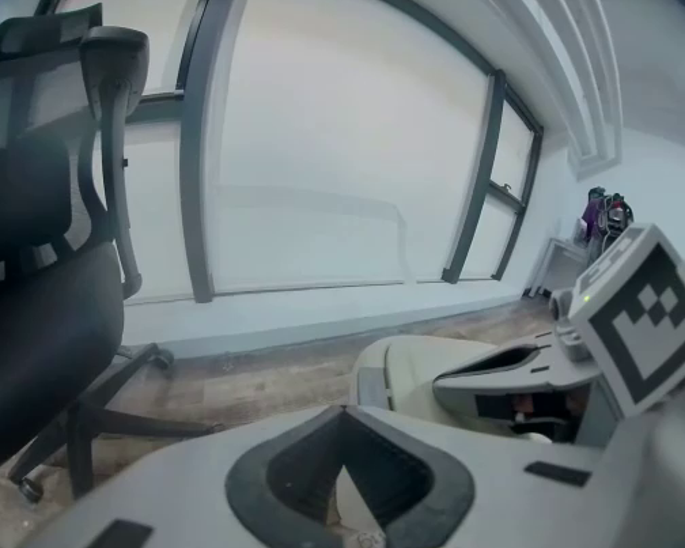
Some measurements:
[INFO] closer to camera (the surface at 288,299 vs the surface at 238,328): the surface at 238,328
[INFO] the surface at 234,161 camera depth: 75.1 centimeters
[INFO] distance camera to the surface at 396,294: 117.2 centimeters
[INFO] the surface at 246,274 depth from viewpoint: 94.0 centimeters
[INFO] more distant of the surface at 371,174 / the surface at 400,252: the surface at 400,252
